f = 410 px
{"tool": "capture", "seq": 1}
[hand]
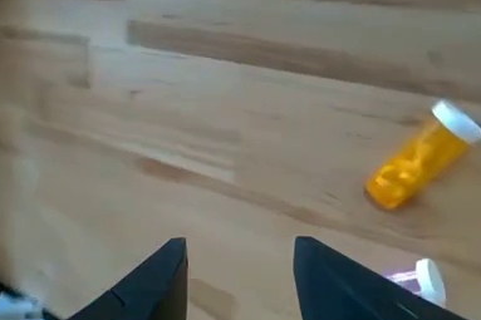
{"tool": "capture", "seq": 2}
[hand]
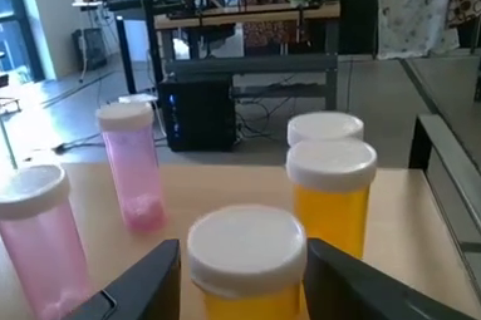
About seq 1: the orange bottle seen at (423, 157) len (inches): 2.7
